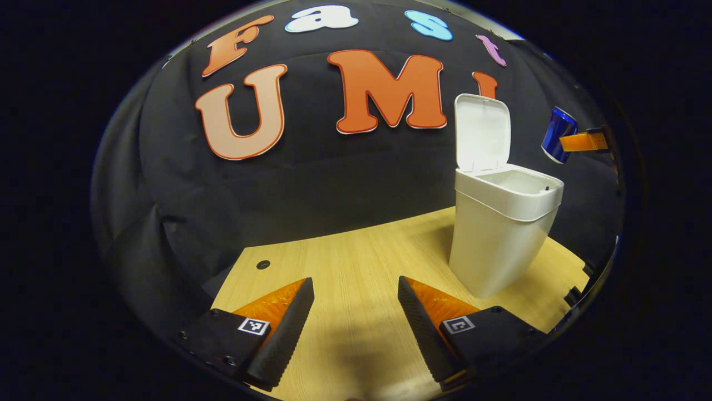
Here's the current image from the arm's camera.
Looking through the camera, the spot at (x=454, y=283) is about 37 centimeters away.
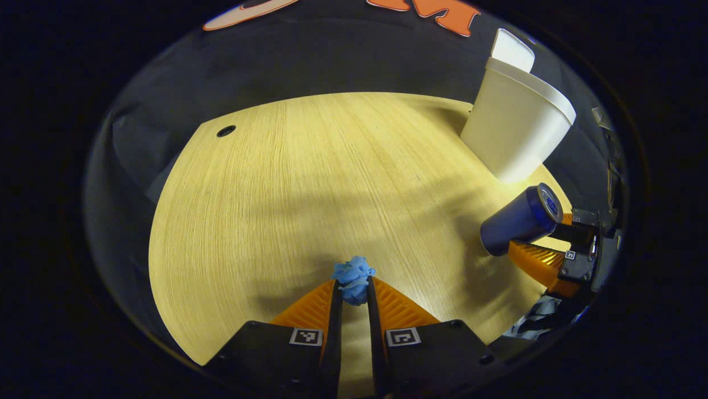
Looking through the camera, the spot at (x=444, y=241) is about 20 centimeters away.
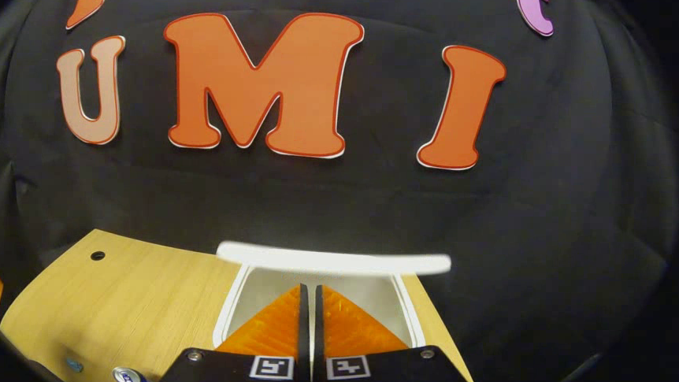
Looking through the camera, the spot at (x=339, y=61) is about 37 centimeters away.
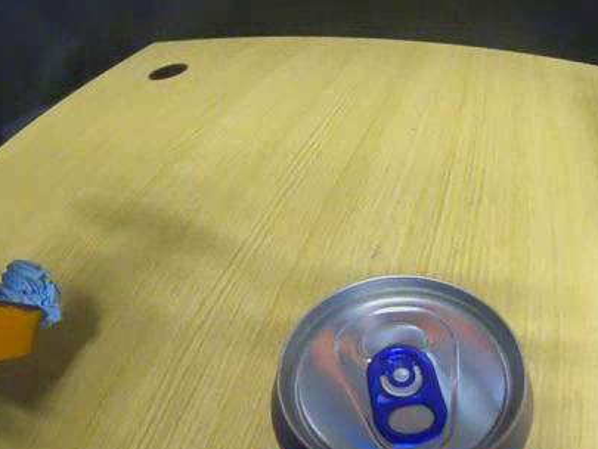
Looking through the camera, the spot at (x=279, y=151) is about 35 centimeters away.
